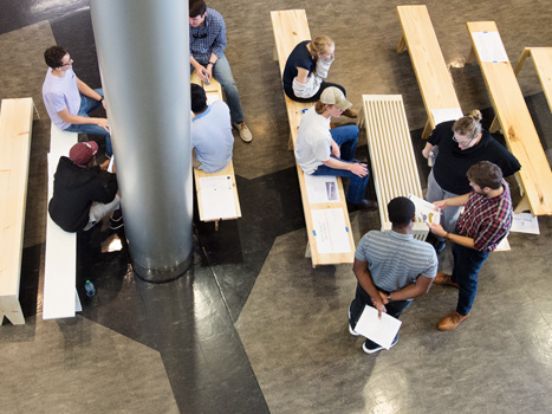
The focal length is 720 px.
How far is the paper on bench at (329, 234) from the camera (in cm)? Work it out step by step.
Opposite edges: (331, 207), (331, 254)
Physical size ≈ 34.5 cm
Apparent size = 254 − 207 = 47 px
Distance from the camera = focal length × physical size ÷ apparent size = 720 × 34.5 ÷ 47 = 528.5 cm
